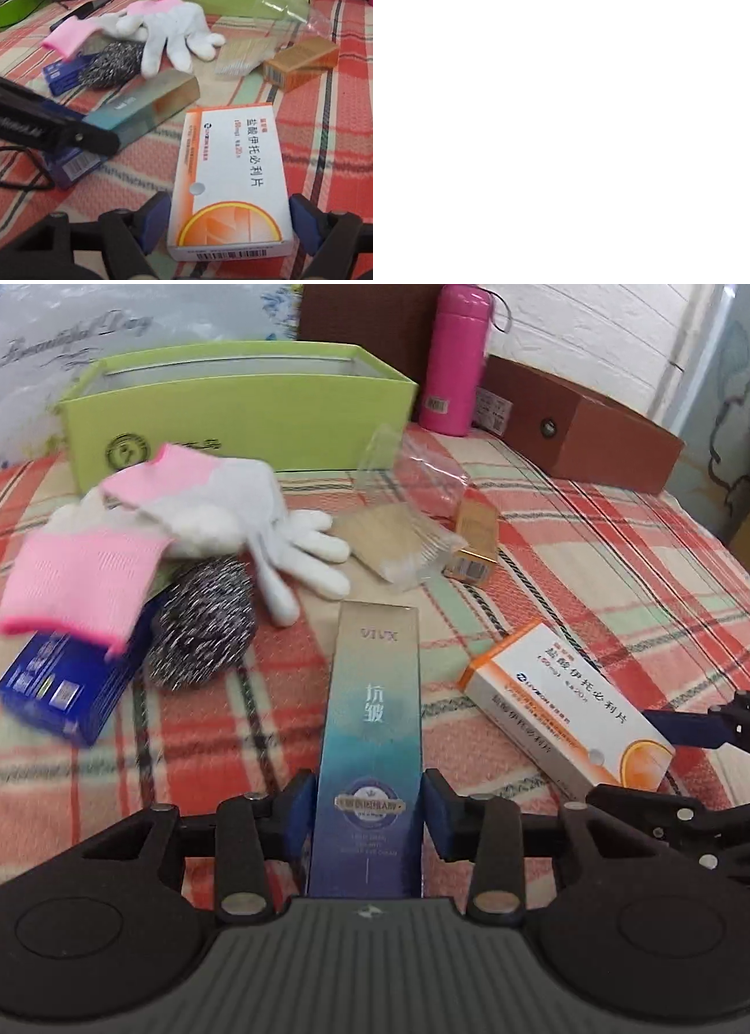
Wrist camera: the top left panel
**Question:** Is the white-and-orange medicine box at <234, 179> more than 5 inches wide, edge to edge? True or false?
**Answer:** False.

**Question:** Compute the depth of the white-and-orange medicine box at <234, 179> in camera coordinates.
**Answer:** 5.8 inches.

